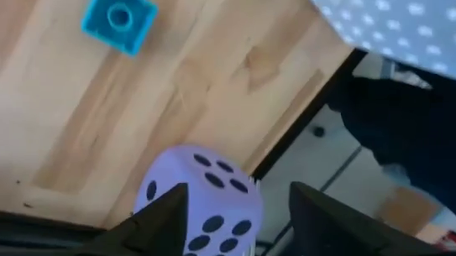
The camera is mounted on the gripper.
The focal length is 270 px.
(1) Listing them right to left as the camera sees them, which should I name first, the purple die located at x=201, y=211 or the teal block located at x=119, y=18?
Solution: the purple die
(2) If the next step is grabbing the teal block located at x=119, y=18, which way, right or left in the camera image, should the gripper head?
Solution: left
